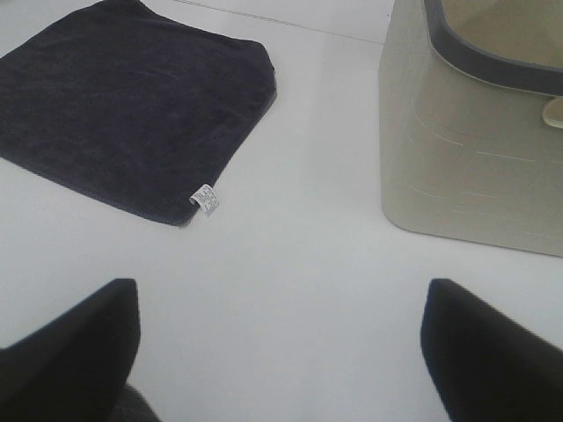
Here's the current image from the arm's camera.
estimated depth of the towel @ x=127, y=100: 51.1 centimeters.
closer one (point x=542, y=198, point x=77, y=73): Point x=542, y=198.
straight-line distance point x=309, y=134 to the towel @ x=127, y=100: 21.4 centimeters.
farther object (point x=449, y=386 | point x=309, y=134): Point x=309, y=134.
